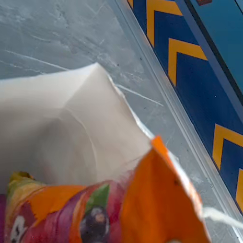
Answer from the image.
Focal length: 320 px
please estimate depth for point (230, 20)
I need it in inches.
approximately 18.9 inches
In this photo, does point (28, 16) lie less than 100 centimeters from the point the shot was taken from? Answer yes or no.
yes
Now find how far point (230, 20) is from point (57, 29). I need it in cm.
approximately 25.2 centimeters
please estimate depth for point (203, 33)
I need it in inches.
approximately 20.7 inches
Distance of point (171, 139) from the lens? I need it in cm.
approximately 49.1 centimeters
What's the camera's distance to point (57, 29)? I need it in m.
approximately 0.490 meters
